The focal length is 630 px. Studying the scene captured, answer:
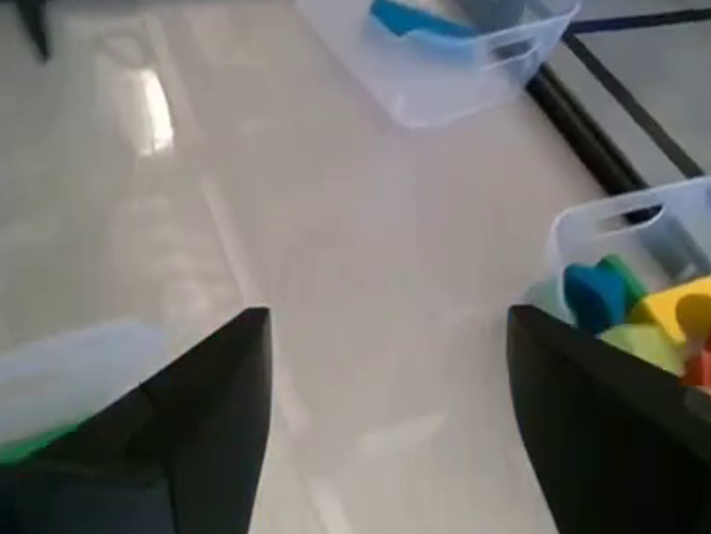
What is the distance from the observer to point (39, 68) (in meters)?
0.42

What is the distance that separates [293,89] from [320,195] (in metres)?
0.10

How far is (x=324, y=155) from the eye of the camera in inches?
16.54

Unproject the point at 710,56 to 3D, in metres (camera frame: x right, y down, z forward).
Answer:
(1.237, -0.736, 2.212)

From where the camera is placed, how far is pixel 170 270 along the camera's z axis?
1.139 feet

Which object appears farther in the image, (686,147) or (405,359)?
(686,147)

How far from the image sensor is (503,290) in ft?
1.26

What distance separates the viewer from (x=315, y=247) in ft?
1.23

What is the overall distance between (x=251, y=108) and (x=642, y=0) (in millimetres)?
2425

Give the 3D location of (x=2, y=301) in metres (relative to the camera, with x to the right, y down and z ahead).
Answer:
(-0.184, 0.018, 0.317)

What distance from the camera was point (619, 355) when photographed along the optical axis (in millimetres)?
88

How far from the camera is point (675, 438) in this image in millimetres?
66

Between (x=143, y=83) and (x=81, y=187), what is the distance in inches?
4.01

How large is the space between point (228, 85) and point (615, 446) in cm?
41.4

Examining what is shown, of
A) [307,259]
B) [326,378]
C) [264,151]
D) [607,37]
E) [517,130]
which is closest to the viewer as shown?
[326,378]

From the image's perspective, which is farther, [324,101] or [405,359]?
[324,101]

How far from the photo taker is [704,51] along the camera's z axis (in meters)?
2.23

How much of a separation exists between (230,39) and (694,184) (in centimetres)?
33.3

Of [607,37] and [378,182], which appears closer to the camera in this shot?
[378,182]

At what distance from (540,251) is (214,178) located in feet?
0.70

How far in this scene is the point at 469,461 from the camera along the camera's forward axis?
12.59 inches

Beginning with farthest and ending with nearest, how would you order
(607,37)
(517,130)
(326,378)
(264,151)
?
(607,37) → (517,130) → (264,151) → (326,378)

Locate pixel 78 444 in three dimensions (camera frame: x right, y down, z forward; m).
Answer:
(-0.027, 0.017, 0.061)
